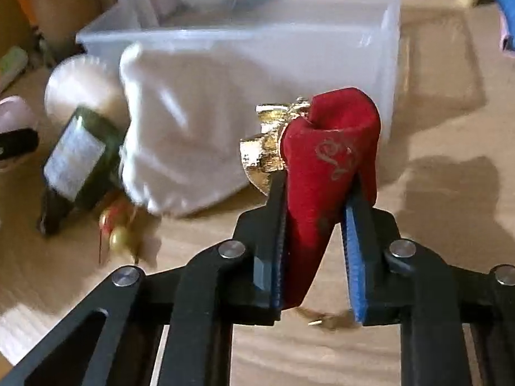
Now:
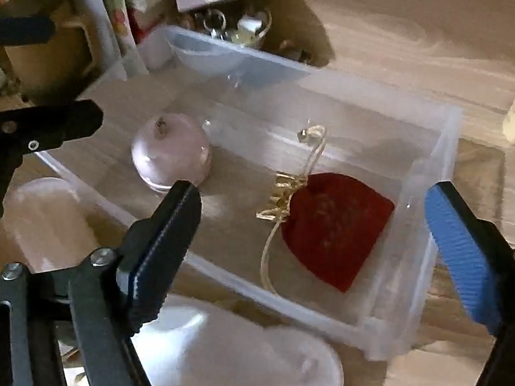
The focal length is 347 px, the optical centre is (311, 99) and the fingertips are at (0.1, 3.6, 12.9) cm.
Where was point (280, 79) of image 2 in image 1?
[266, 0]
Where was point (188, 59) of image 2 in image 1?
out of view
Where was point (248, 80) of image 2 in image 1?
[241, 4]
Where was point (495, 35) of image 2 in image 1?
out of view
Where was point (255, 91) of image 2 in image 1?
[249, 11]
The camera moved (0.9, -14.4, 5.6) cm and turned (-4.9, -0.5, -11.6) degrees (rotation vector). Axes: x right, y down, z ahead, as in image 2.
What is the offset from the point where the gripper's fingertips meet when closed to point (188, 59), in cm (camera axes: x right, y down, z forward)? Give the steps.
Match in image 1: out of view, so can't triangulate
Depth by eye: about 30.2 cm
Right of the camera: about -11.2 cm
Down from the camera: about -3.7 cm
From the fingertips = (right, down, depth) - fingertips = (-11.2, -3.7, 30.2) - (0.1, 3.6, 12.9) = (-11.3, -7.3, 17.3) cm
Is that point where the fingertips would close? no
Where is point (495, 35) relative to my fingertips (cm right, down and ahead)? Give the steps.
Match in image 1: out of view, so can't triangulate
Depth by eye: about 28.9 cm
Right of the camera: about 17.3 cm
Down from the camera: about -6.0 cm
From the fingertips = (right, down, depth) - fingertips = (17.3, -6.0, 28.9) - (0.1, 3.6, 12.9) = (17.2, -9.6, 16.0) cm
Is that point where the fingertips would close? no
